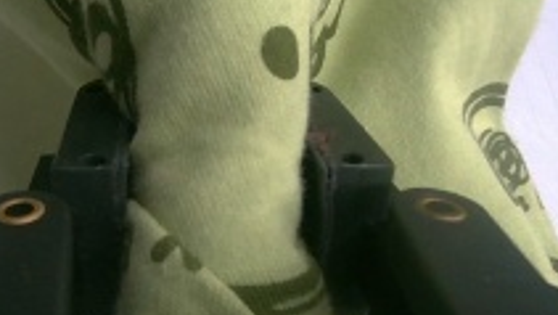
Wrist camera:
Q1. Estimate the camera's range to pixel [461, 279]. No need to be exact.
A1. 7 centimeters from the camera.

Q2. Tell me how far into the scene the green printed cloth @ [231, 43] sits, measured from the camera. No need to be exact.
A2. 8 centimeters.

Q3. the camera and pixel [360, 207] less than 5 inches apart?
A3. yep

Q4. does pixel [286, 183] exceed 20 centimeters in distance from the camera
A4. nope

